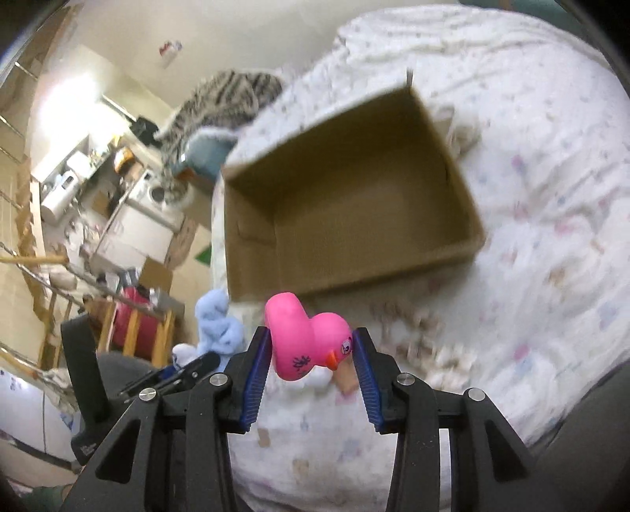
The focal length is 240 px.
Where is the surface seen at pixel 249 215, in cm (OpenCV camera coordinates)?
(-9.7, -8.8, 35.3)

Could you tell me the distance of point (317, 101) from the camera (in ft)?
2.291

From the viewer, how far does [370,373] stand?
81 millimetres

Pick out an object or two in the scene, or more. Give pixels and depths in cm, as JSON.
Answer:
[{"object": "smooth pink rubber duck", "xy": [307, 338], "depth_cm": 10.5}]

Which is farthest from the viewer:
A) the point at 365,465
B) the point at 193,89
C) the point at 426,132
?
the point at 193,89

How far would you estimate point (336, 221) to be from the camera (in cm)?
32.7

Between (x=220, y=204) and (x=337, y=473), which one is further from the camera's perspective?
(x=220, y=204)

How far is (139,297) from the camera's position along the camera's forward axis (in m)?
1.665

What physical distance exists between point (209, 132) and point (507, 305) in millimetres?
830

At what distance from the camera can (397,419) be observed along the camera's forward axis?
0.062 metres

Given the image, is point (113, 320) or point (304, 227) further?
point (113, 320)

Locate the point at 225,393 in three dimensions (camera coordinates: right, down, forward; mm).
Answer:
(-30, 40, 71)

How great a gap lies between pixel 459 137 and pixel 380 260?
0.207m

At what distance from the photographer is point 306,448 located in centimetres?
21.0

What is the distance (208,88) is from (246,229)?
3.031 feet

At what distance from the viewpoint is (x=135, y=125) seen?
6.793ft

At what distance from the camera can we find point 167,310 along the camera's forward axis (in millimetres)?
1459

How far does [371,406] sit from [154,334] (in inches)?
70.24
